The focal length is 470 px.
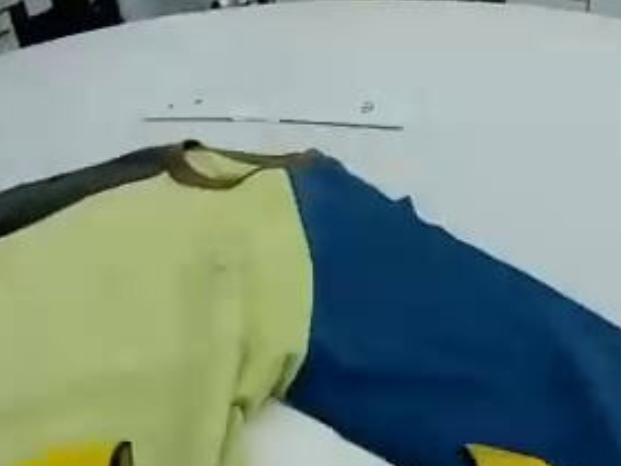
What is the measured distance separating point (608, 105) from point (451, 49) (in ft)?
0.76

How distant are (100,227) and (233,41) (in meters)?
0.52

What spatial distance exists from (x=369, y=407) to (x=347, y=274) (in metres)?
0.08

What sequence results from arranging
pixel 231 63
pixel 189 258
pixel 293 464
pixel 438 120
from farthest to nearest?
1. pixel 231 63
2. pixel 438 120
3. pixel 189 258
4. pixel 293 464

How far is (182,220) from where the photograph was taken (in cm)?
31.8

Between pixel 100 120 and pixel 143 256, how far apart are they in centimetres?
31.3

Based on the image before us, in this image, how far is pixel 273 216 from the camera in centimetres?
30.1

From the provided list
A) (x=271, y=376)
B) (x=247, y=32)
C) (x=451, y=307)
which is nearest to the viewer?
(x=271, y=376)

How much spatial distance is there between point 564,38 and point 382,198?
531 mm

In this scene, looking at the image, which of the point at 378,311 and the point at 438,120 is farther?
the point at 438,120

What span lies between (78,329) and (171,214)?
0.11 metres

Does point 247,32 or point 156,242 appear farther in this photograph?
point 247,32

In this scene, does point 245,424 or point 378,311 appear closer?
point 245,424

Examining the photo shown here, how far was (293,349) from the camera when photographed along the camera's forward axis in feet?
0.68

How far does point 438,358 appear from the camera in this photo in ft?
0.68

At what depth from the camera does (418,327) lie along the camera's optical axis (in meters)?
0.22

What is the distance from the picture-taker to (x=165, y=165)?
1.252ft

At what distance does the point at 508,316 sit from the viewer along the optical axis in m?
0.22

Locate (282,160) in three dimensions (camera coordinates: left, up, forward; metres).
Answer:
(0.021, 0.056, 0.362)

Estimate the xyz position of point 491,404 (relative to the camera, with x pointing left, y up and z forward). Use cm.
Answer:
(-7.9, -7.5, 18.4)

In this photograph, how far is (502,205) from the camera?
30.0 cm

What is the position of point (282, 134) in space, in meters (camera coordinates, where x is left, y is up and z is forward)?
(0.025, 0.090, 0.420)

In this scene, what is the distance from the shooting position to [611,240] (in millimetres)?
258
